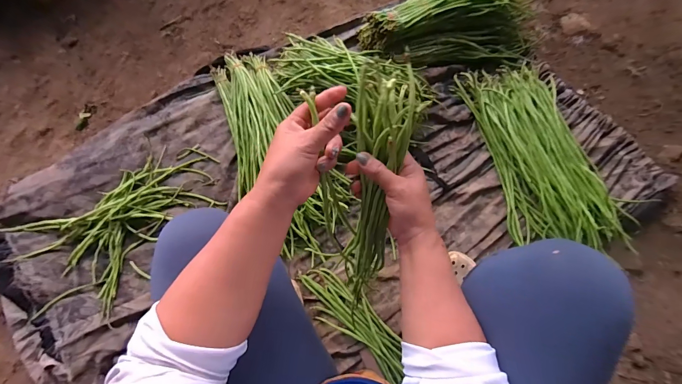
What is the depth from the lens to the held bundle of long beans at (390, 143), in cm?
42.5
